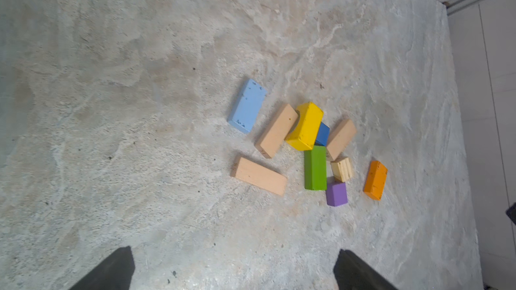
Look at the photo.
If the gripper shifted slightly left, as seen from its camera, would its distance to the yellow arch block seen at <301, 138> become larger or smaller?
(A) smaller
(B) larger
B
Would a small move of the gripper to the camera's left take it farther from the yellow arch block seen at <301, 138>?
(A) yes
(B) no
A
